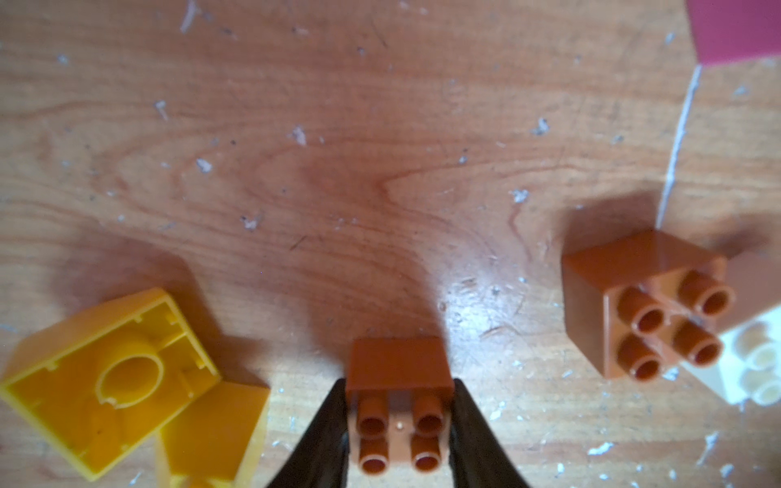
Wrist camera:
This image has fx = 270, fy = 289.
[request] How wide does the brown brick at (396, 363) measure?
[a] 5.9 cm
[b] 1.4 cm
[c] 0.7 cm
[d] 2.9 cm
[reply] [d] 2.9 cm
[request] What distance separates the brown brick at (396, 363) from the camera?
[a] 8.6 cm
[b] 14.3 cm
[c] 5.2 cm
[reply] [a] 8.6 cm
